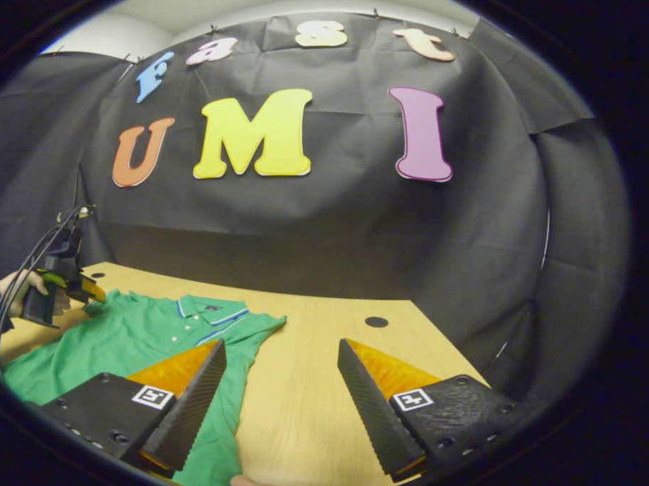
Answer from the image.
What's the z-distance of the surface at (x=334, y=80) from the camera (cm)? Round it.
53
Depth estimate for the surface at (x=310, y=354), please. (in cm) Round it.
36
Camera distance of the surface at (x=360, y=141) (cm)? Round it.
54
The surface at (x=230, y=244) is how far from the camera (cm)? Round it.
60
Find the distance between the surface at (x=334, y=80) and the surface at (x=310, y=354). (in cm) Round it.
81
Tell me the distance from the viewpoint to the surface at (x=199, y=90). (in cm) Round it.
57
